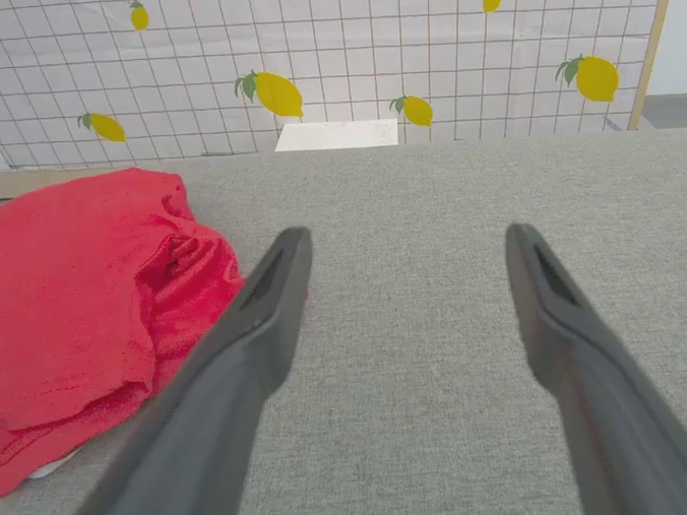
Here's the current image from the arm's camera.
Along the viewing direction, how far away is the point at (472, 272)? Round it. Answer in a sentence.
The distance between the lens and the point at (472, 272) is 29 centimetres.
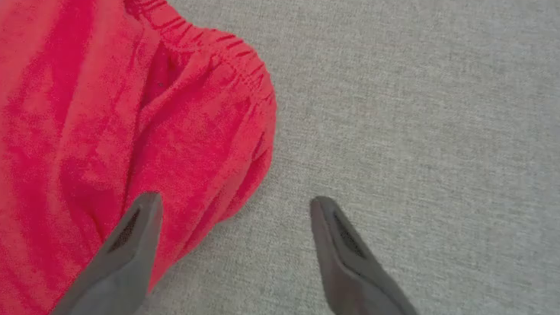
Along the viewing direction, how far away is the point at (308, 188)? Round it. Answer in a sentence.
The distance between the lens and the point at (308, 188) is 16 centimetres.
